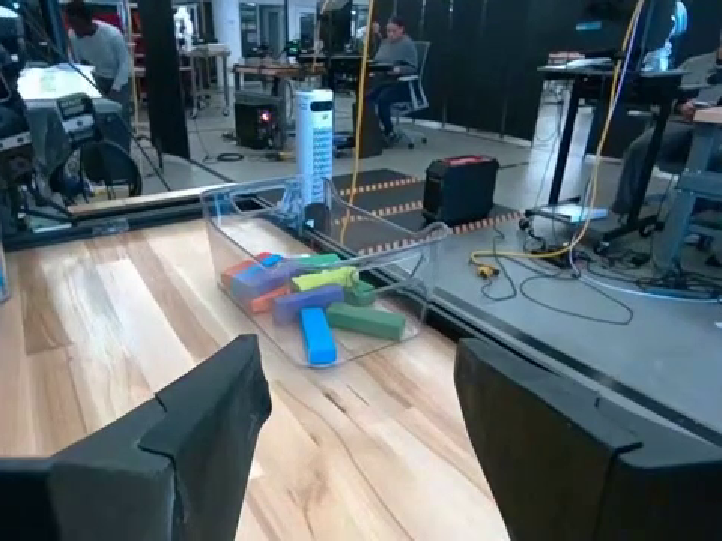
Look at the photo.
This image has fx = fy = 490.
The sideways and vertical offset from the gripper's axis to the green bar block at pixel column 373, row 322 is 4.3cm right and 16.0cm down.
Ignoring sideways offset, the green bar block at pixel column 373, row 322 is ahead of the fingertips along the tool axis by 33.7cm.
